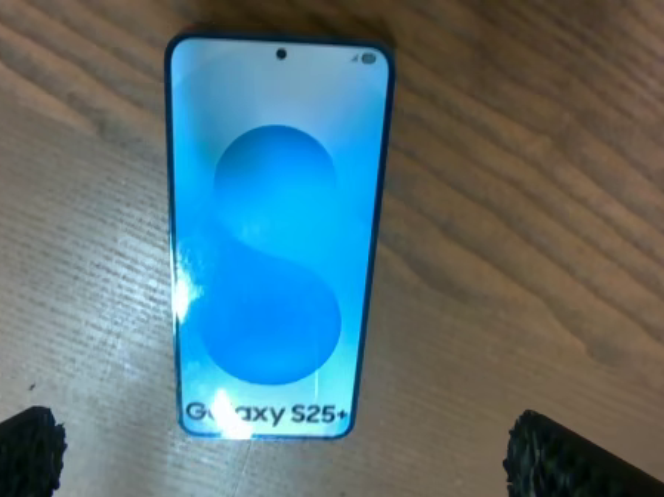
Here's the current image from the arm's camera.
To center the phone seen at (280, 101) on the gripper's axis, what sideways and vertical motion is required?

It's 2 mm left and 51 mm up.

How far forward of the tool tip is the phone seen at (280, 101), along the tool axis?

About 96 mm, forward only.

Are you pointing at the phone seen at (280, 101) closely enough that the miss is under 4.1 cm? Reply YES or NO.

NO

